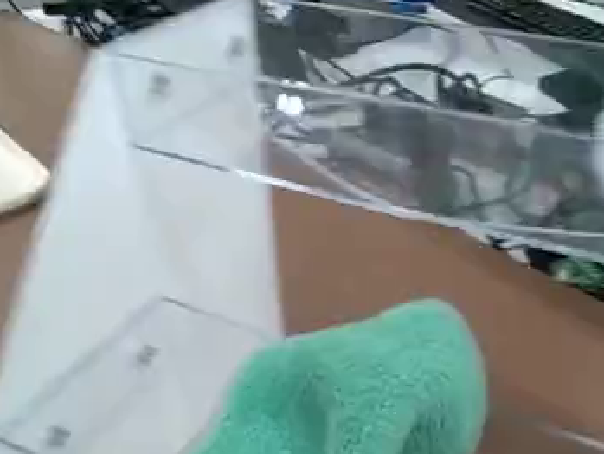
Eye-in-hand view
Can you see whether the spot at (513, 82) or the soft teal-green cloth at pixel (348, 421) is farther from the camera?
The spot at (513, 82)
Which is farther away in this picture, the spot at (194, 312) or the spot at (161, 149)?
The spot at (194, 312)
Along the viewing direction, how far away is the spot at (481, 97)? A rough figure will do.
231 mm
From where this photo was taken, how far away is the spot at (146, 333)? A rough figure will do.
256 mm
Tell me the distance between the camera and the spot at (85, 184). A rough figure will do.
218 mm
